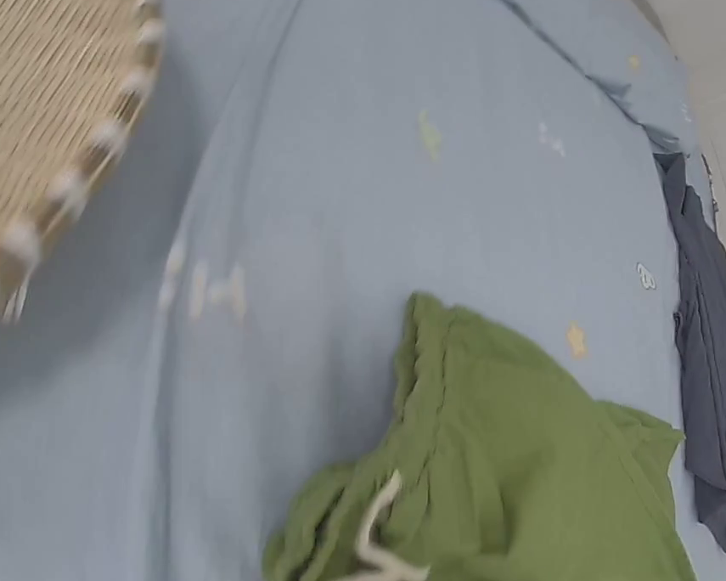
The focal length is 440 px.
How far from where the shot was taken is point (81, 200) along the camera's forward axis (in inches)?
5.60

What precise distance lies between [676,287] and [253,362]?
0.662 meters

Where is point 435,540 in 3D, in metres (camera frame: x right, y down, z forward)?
(0.034, 0.126, 0.198)

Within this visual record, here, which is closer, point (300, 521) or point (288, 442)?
point (300, 521)

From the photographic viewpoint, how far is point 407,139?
34.5cm

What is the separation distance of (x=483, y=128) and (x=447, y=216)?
0.128 meters

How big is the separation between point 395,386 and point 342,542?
10.5cm

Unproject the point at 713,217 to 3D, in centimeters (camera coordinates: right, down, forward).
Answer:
(82.4, -22.8, 88.1)

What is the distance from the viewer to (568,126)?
52.9 cm

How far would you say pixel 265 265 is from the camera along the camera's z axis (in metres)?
0.246

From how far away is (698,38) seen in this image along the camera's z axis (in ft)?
3.994

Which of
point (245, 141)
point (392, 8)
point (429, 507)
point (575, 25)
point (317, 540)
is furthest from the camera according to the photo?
point (575, 25)

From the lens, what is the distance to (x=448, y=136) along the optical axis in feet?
1.236

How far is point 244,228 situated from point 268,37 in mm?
155

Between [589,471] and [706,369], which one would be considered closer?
[589,471]

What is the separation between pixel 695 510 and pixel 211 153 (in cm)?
68.1

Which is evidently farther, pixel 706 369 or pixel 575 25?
pixel 575 25

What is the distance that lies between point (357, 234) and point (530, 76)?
1.250ft

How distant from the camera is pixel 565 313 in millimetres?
391

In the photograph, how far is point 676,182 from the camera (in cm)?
68.8

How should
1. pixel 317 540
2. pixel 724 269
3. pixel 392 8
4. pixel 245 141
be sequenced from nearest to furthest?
1. pixel 317 540
2. pixel 245 141
3. pixel 392 8
4. pixel 724 269

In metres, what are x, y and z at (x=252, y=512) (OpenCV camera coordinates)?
(-0.057, 0.105, 0.196)

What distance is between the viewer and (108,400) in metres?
0.183
